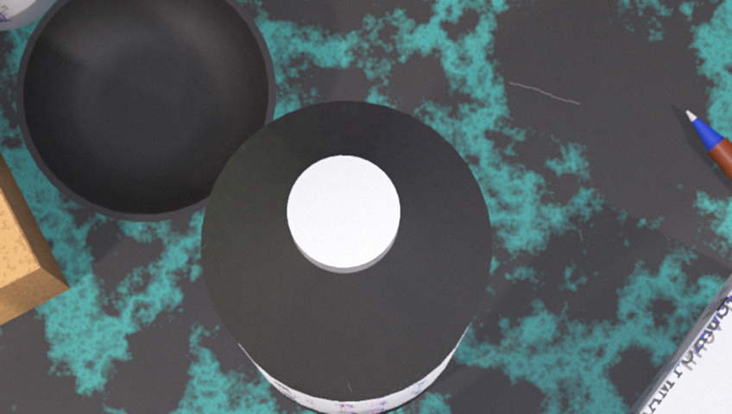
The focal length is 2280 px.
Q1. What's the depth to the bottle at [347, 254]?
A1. 608 mm.

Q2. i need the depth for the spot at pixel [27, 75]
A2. 904 mm.

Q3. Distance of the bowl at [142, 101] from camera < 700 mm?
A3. No.

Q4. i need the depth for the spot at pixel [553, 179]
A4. 925 mm.

